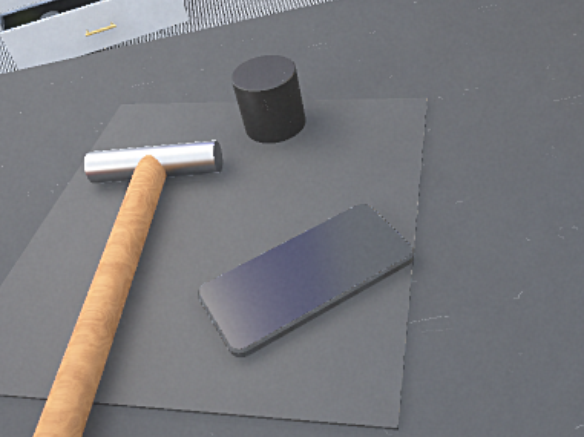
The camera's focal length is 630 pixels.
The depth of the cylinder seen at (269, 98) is 20.4 inches.
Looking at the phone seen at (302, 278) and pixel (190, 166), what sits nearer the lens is the phone seen at (302, 278).
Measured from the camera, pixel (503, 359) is 14.3 inches away.
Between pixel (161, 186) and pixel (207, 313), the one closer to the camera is pixel (207, 313).
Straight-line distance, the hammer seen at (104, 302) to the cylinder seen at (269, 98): 8.3 inches.
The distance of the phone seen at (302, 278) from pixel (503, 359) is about 5.4 inches.
